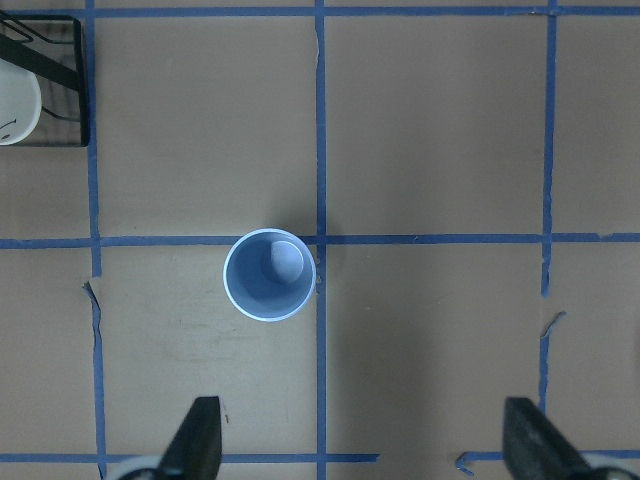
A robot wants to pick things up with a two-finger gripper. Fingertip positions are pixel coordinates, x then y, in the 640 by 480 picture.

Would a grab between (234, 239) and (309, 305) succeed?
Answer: Yes

